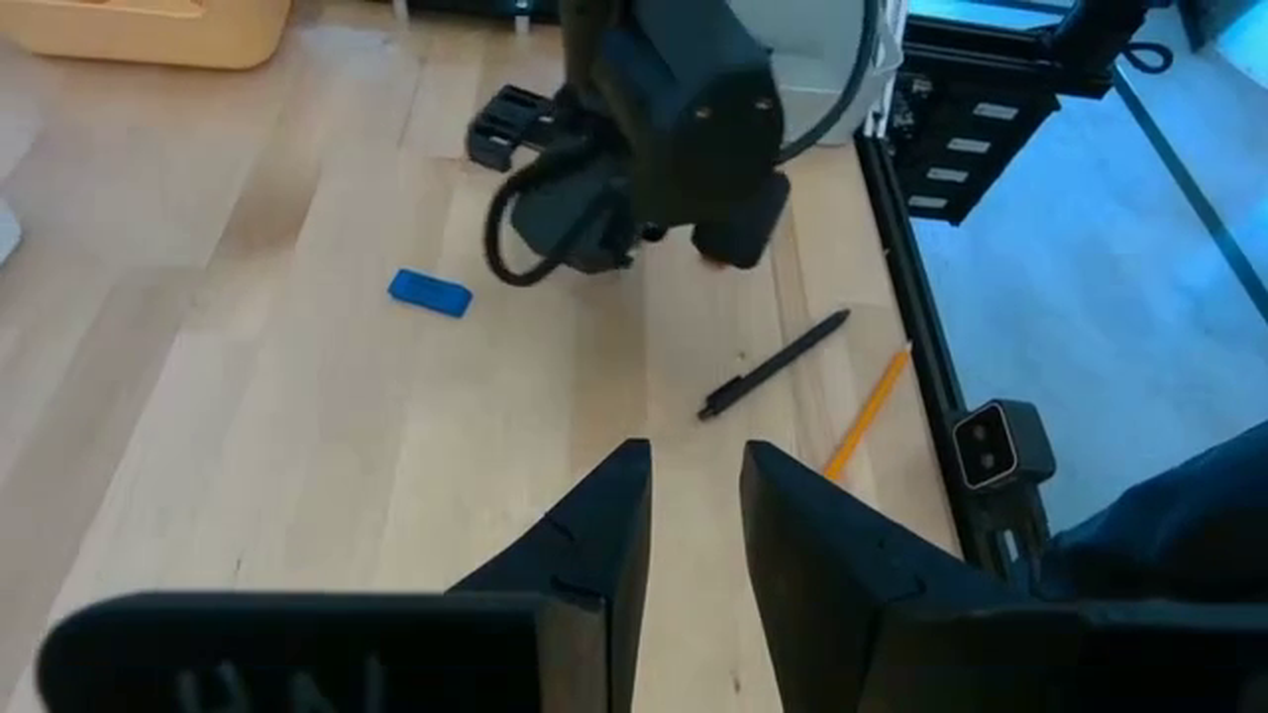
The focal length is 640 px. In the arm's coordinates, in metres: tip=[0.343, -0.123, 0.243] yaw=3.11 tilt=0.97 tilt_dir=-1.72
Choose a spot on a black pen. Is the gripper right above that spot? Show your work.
Black pen: pixel (741, 385)
Going straight down, the gripper lands at: (577, 691)
Gap right in the picture ≈ 0.095 m
Gap up in the picture ≈ 0.175 m
Picture right, in the arm's axes = (cos(yaw), sin(yaw)) = (cos(3.11), sin(3.11)) = (-1.000, 0.032)
Picture up, in the arm's axes = (-sin(yaw), cos(yaw)) = (-0.032, -1.000)
Move = gap right · picture right + gap up · picture up = 0.095 · (-1.000, 0.032) + 0.175 · (-0.032, -1.000) = (-0.101, -0.172) m
Target = tip + move = (0.343, -0.123) + (-0.101, -0.172) = (0.242, -0.295) m
Length of the move = √((-0.101)² + (-0.172)²) = 0.199 m
Lined up (within 0.02 m)? 0.199 ≥ 0.02, so no
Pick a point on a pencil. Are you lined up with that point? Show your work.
Pencil: pixel (900, 359)
Going straight down, the gripper lands at: (577, 691)
Gap right in the picture ≈ 0.212 m
Gap up in the picture ≈ 0.208 m
Picture right, in the arm's axes = (cos(yaw), sin(yaw)) = (cos(3.11), sin(3.11)) = (-1.000, 0.032)
Picture up, in the arm's axes = (-sin(yaw), cos(yaw)) = (-0.032, -1.000)
Move = gap right · picture right + gap up · picture up = 0.212 · (-1.000, 0.032) + 0.208 · (-0.032, -1.000) = (-0.219, -0.201) m
Target = tip + move = (0.343, -0.123) + (-0.219, -0.201) = (0.124, -0.324) m
Length of the move = √((-0.219)² + (-0.201)²) = 0.297 m
Lined up (within 0.02 m)? 0.297 ≥ 0.02, so no
